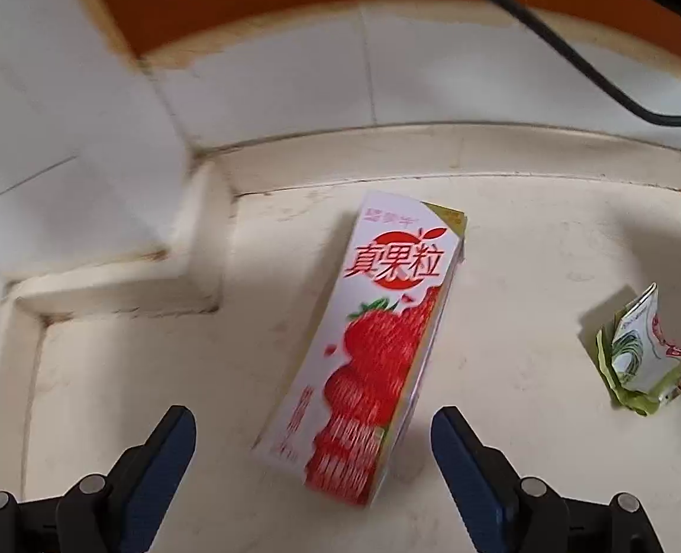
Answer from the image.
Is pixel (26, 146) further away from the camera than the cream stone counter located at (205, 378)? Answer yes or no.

No.

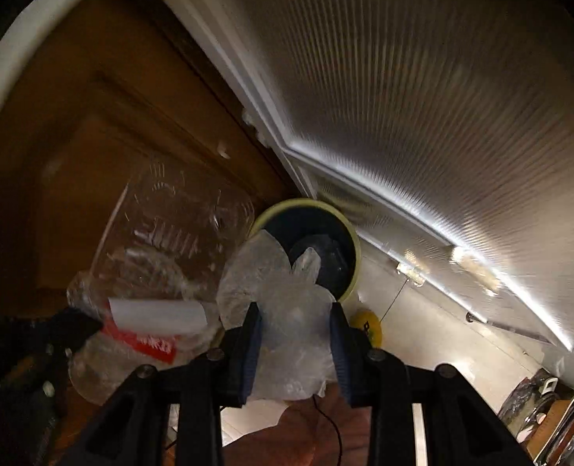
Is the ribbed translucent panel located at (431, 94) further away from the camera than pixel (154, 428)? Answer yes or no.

Yes.

